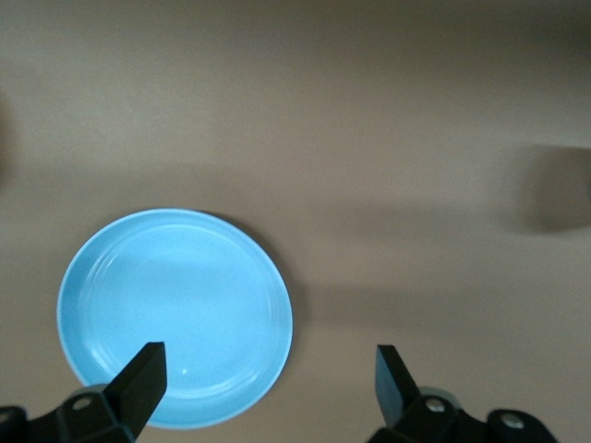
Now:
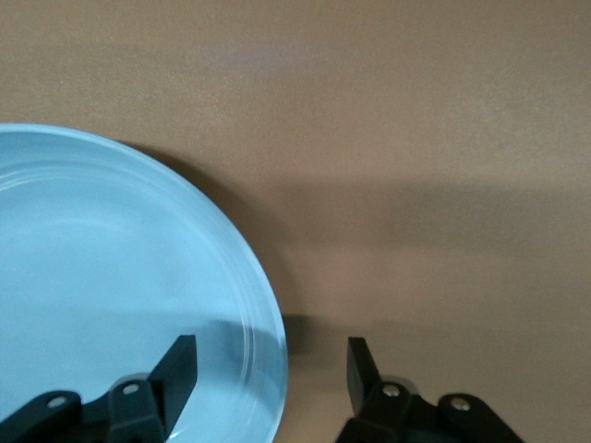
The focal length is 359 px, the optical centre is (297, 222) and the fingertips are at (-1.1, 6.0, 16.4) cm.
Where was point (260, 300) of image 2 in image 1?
[278, 279]
